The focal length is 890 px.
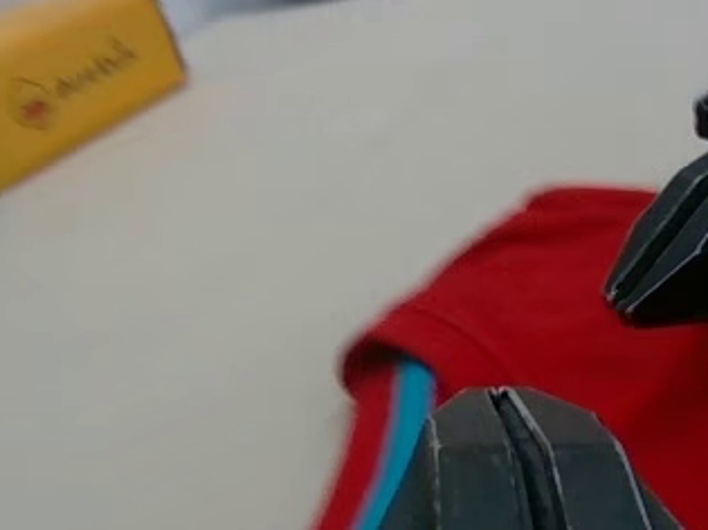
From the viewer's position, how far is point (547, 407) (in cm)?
8.2

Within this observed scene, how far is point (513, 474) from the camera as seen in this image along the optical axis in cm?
7.2

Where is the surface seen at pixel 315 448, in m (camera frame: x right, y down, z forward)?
(-0.010, 0.047, 0.226)

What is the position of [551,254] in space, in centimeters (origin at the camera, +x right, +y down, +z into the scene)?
(5.5, -0.3, 24.6)

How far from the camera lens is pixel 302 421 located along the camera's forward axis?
240 mm

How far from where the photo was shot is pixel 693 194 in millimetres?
175

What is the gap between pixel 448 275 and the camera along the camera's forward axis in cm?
24.9

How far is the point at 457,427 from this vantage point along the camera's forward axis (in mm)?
79

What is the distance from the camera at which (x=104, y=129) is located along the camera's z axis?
612 millimetres

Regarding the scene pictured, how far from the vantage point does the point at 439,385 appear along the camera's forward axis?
0.203 meters

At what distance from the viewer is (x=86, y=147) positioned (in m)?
0.612
